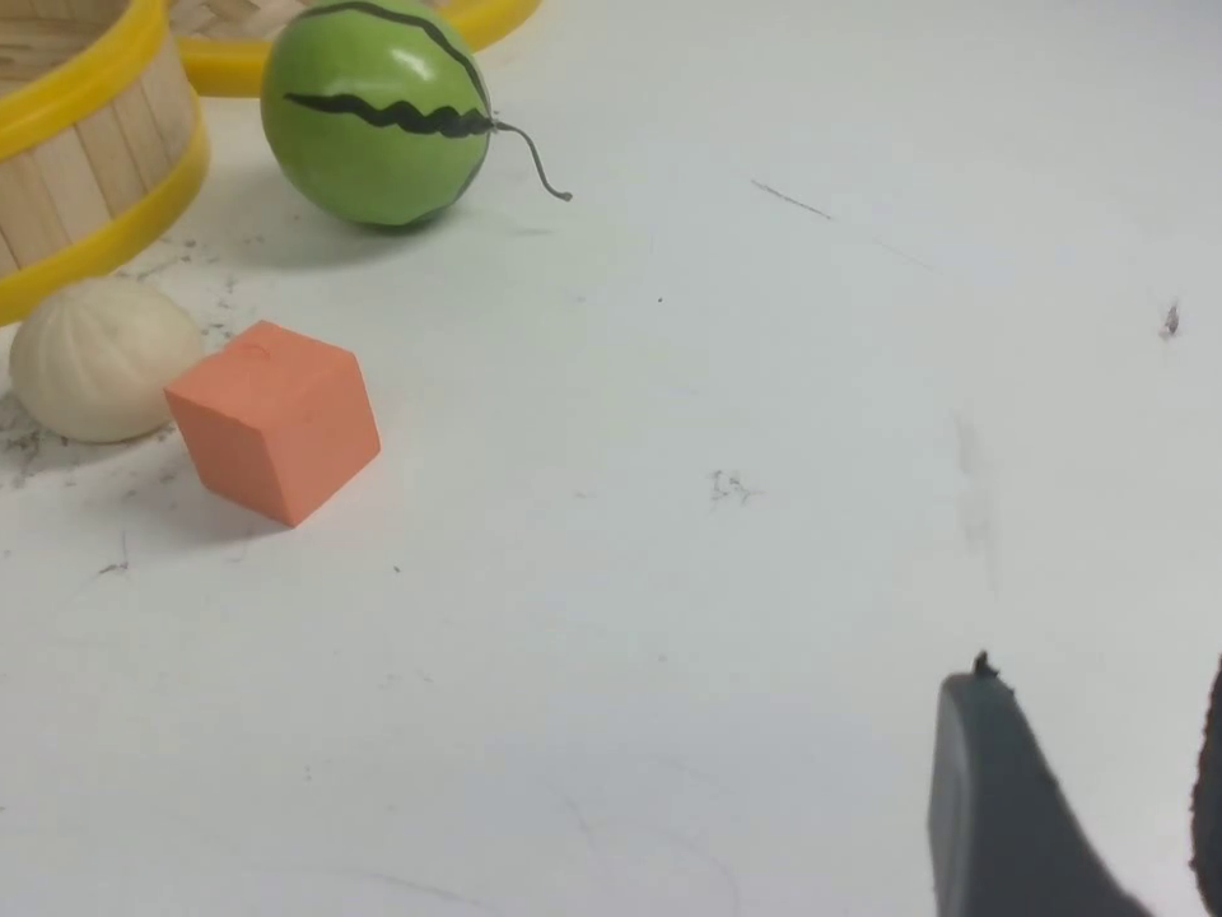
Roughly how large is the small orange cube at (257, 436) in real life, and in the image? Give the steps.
Actual size ~ 5.4 cm
Edge pixels: (200, 477), (358, 365)
Size in the image = sqrt((358 - 200)**2 + (477 - 365)**2) = 194 px
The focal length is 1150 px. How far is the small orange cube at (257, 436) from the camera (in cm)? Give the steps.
Distance from the camera = focal length * actual size / size in the image = 1150 * 5.4 / 194 = 32.0 cm
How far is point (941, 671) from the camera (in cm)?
26.5
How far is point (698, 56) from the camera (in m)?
0.51
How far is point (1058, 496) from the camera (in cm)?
30.4
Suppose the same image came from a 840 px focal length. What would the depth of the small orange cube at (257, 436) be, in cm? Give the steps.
Distance from the camera = focal length * actual size / size in the image = 840 * 5.4 / 194 = 23.4 cm
